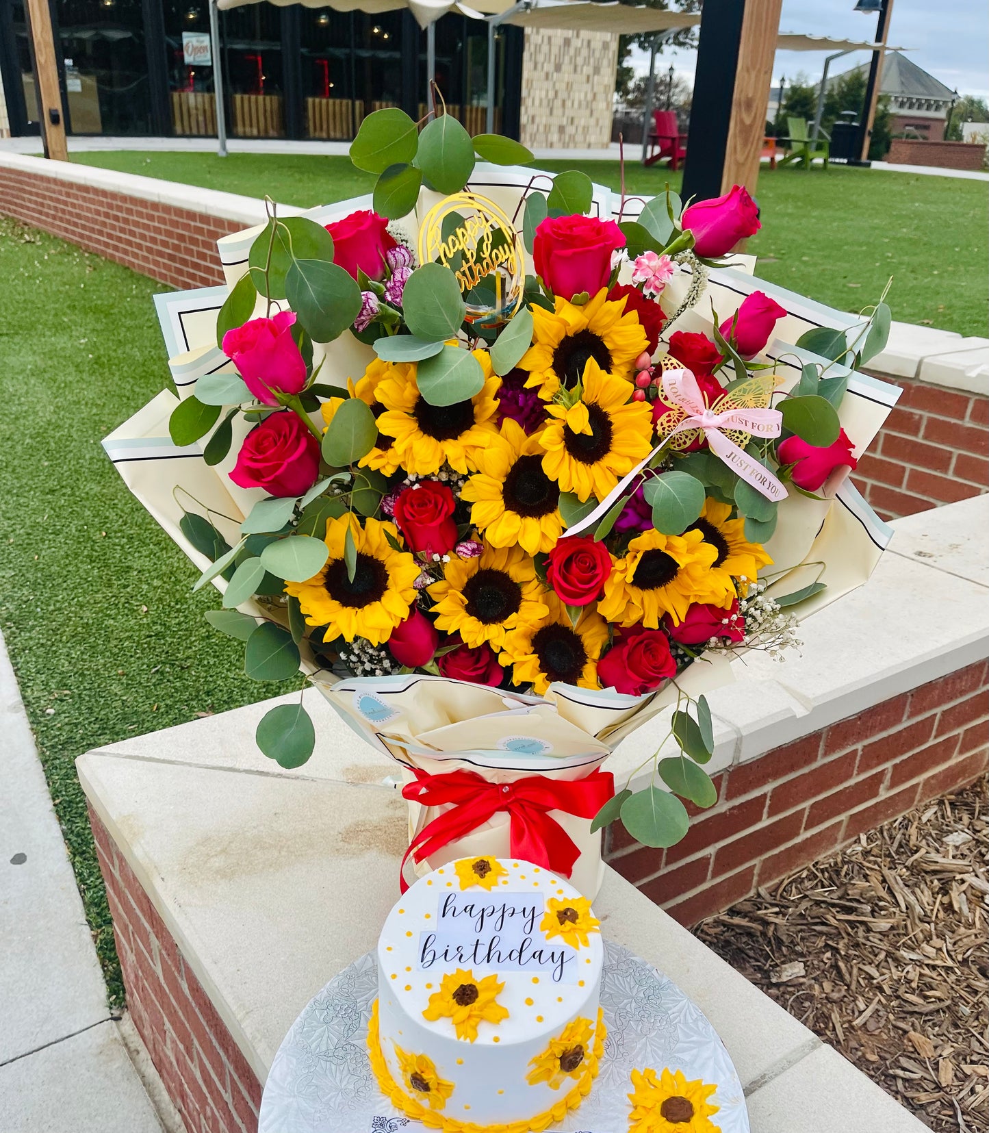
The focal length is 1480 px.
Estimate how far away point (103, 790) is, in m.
1.832
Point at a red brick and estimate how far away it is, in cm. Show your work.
Location: (715, 897)
Opposite edges: (674, 918), (755, 876)
Apparent size = sqrt((755 - 674)^2 + (918 - 876)^2) = 91 px
Actual size: about 13.1 cm
Distance = focal length * actual size / apparent size = 1480 * 13.1 / 91 = 213.1 cm
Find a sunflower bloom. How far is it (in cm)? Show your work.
Location: (596, 435)
Opposite edges: (567, 491), (624, 380)
Apparent size = sqrt((624 - 567)^2 + (491 - 380)^2) = 125 px
Actual size: about 10.0 cm
Distance = focal length * actual size / apparent size = 1480 * 10.0 / 125 = 118.4 cm
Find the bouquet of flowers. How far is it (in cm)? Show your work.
Location: (508, 477)
Opposite edges: (168, 296), (785, 647)
Apparent size = sqrt((785 - 168)^2 + (647 - 296)^2) = 710 px
Actual size: about 59.9 cm
Distance = focal length * actual size / apparent size = 1480 * 59.9 / 710 = 124.9 cm
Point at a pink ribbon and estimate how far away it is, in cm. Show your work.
Location: (721, 420)
Opposite edges: (663, 374), (786, 493)
Apparent size = sqrt((786 - 663)^2 + (493 - 374)^2) = 171 px
Actual size: about 13.6 cm
Distance = focal length * actual size / apparent size = 1480 * 13.6 / 171 = 117.7 cm
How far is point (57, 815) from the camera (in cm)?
246.5
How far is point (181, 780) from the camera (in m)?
1.847
